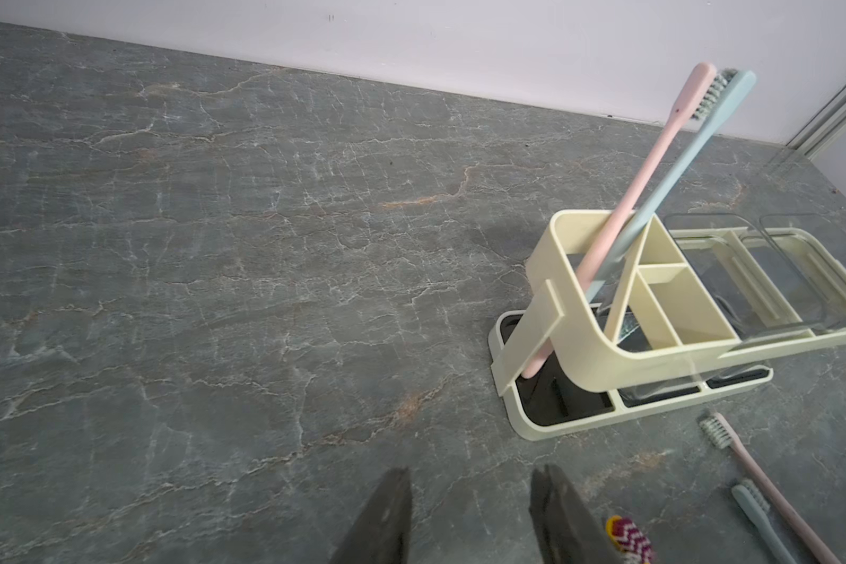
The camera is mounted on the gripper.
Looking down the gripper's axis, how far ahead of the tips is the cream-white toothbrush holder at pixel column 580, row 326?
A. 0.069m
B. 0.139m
A.
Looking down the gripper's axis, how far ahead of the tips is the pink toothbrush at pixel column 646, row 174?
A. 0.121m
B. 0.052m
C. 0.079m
A.
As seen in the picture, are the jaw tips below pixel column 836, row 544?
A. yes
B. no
B.
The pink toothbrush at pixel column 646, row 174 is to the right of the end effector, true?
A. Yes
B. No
A.
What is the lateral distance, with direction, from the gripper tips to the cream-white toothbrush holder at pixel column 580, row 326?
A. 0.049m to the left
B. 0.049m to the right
B.
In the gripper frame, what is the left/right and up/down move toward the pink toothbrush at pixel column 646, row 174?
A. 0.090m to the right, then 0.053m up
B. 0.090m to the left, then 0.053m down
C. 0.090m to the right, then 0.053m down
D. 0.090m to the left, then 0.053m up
A.
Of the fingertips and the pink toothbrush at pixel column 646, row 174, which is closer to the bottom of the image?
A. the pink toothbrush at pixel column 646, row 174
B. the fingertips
B.
